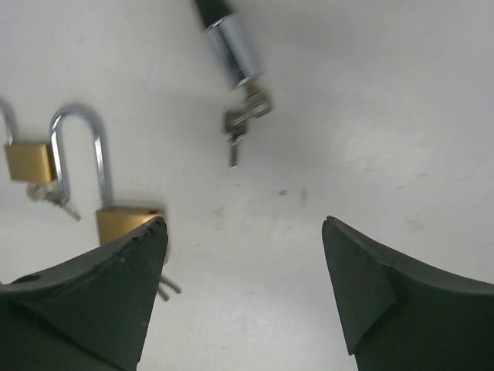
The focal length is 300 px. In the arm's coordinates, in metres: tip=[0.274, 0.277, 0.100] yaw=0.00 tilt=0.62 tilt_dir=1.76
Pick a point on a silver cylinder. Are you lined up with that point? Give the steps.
Silver cylinder: pixel (227, 35)
Spot straight below the gripper: (260, 180)
Gap right in the picture ≈ -0.020 m
Gap up in the picture ≈ 0.097 m
Picture right, in the arm's axes = (cos(yaw), sin(yaw)) = (cos(0.00), sin(0.00)) = (1.000, 0.000)
Picture up, in the arm's axes = (-sin(yaw), cos(yaw)) = (0.000, 1.000)
Move = gap right · picture right + gap up · picture up = -0.020 · (1.000, 0.000) + 0.097 · (0.000, 1.000) = (-0.020, 0.097) m
Target = tip + move = (0.274, 0.277) + (-0.020, 0.097) = (0.254, 0.374) m
Distance to move = √((-0.020)² + 0.097²) = 0.099 m
Lined up (within 0.02 m)? 0.099 ≥ 0.02, so no
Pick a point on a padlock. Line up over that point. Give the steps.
Padlock: pixel (29, 162)
Spot straight below the gripper: (260, 180)
Gap right in the picture ≈ -0.184 m
Gap up in the picture ≈ 0.011 m
Picture right, in the arm's axes = (cos(yaw), sin(yaw)) = (cos(0.00), sin(0.00)) = (1.000, 0.000)
Picture up, in the arm's axes = (-sin(yaw), cos(yaw)) = (0.000, 1.000)
Move = gap right · picture right + gap up · picture up = -0.184 · (1.000, 0.000) + 0.011 · (0.000, 1.000) = (-0.184, 0.011) m
Target = tip + move = (0.274, 0.277) + (-0.184, 0.011) = (0.090, 0.288) m
Distance to move = √((-0.184)² + 0.011²) = 0.184 m
Lined up before moving (within 0.02 m)? 0.184 ≥ 0.02, so no
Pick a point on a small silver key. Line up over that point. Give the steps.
Small silver key: pixel (38, 192)
Spot straight below the gripper: (260, 180)
Gap right in the picture ≈ -0.191 m
Gap up in the picture ≈ -0.017 m
Picture right, in the arm's axes = (cos(yaw), sin(yaw)) = (cos(0.00), sin(0.00)) = (1.000, 0.000)
Picture up, in the arm's axes = (-sin(yaw), cos(yaw)) = (0.000, 1.000)
Move = gap right · picture right + gap up · picture up = -0.191 · (1.000, 0.000) + (-0.017) · (0.000, 1.000) = (-0.191, -0.017) m
Target = tip + move = (0.274, 0.277) + (-0.191, -0.017) = (0.083, 0.260) m
Distance to move = √((-0.191)² + (-0.017)²) = 0.192 m
Lined up before moving (within 0.02 m)? 0.192 ≥ 0.02, so no
